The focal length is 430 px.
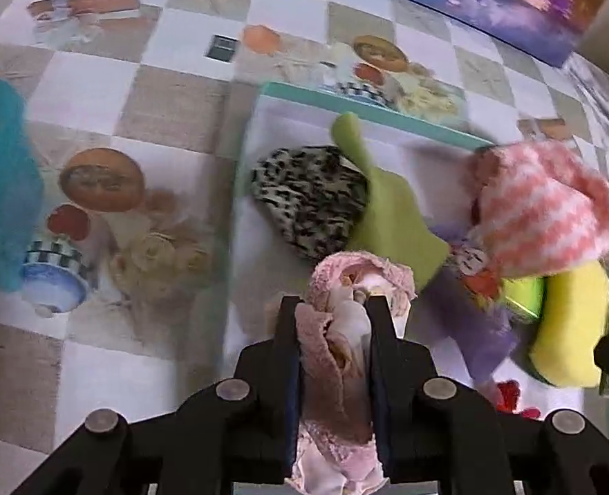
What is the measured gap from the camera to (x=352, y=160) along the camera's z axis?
21.5 centimetres

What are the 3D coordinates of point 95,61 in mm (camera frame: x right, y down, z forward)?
(-146, -122, 244)

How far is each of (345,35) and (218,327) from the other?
25.5 cm

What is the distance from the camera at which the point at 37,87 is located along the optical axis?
22.5cm

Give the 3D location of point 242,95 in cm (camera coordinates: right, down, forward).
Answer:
(-4.3, -10.2, 27.1)

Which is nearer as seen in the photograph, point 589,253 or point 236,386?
point 236,386

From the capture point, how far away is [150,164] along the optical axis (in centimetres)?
23.5

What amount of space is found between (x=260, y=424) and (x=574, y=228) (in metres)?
0.235

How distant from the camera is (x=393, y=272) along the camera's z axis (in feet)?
0.424

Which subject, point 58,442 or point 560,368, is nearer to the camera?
point 58,442

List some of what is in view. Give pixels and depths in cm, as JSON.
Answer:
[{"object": "pink-and-white zigzag towel", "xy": [545, 209], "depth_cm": 23.0}, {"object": "purple packet", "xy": [469, 320], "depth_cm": 22.3}, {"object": "checkered tablecloth", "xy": [166, 113], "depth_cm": 24.9}, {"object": "lime-green cloth", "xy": [386, 209], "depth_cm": 19.8}, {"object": "shallow teal-rimmed tray", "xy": [304, 94], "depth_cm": 25.3}, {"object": "leopard-print cloth", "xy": [310, 195], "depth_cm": 22.4}]

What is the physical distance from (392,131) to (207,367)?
19.4 cm

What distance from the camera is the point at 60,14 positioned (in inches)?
9.70

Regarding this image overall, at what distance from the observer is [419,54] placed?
1.127ft

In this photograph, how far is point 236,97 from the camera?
269 millimetres

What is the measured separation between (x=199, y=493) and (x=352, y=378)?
0.155 ft

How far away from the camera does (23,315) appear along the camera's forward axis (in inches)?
7.29
